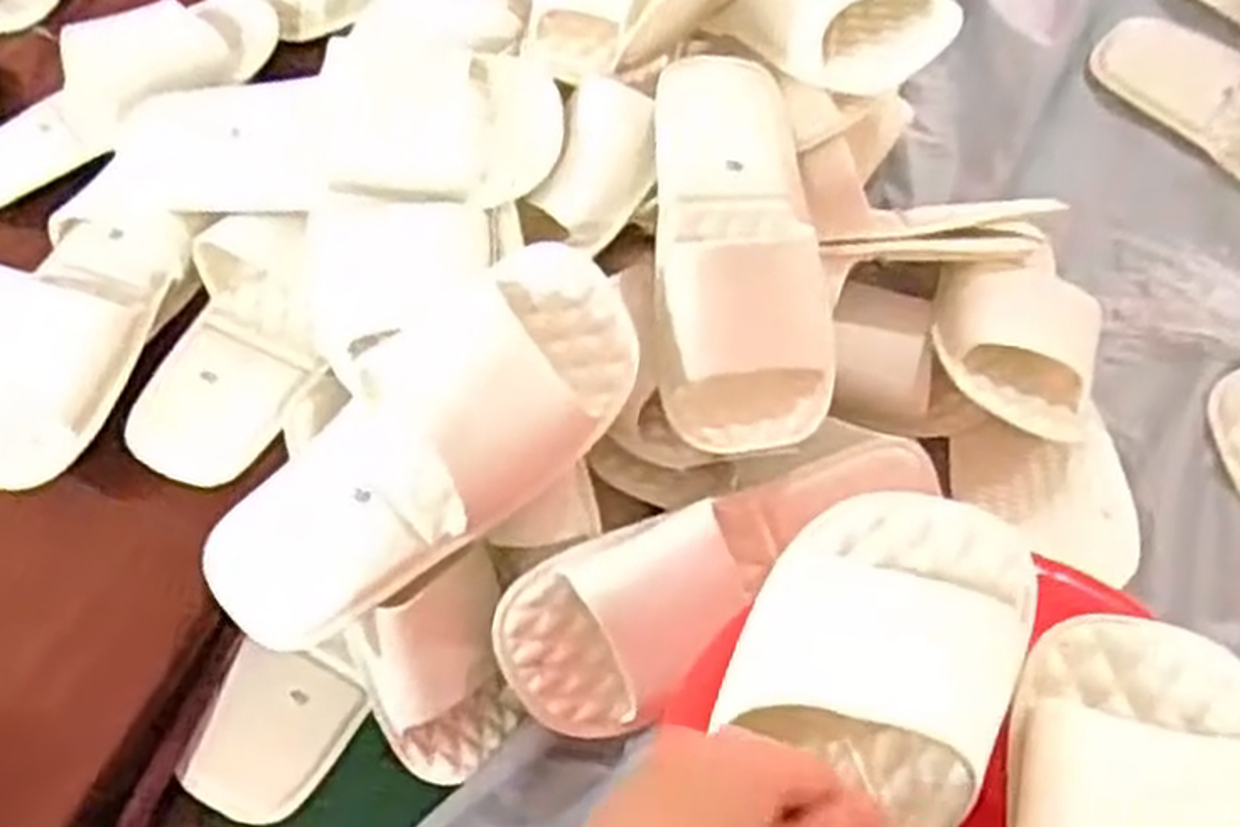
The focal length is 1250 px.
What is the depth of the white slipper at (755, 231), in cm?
71.6
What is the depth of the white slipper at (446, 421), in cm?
66.2
